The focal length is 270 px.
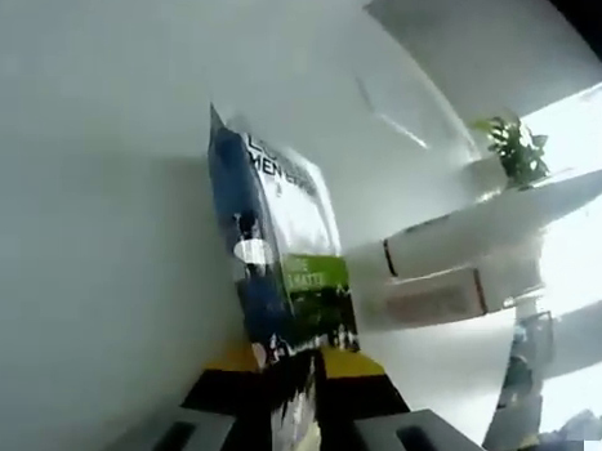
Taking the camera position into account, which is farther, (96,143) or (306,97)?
(306,97)

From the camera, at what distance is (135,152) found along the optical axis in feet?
0.353

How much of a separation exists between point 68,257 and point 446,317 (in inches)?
7.19

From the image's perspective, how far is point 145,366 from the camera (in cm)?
8.4

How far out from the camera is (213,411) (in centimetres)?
6.1

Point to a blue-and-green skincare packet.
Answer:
[284,260]

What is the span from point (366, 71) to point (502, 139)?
30.94 inches

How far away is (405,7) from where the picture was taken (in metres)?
2.044

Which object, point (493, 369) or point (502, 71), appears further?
point (502, 71)

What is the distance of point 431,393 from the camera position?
0.710 feet

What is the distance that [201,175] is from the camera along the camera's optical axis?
0.129 meters

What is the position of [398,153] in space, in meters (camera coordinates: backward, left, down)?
(-0.326, -0.126, -0.091)

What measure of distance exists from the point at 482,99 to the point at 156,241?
2589 millimetres

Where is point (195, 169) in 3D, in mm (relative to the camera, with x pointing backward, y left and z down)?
(-127, 53, -28)

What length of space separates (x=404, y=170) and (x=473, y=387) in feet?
1.168

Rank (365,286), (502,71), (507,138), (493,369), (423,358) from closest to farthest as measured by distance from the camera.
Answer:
(365,286), (423,358), (493,369), (507,138), (502,71)

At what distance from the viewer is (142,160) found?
0.109m

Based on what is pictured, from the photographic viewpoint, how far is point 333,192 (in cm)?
19.9
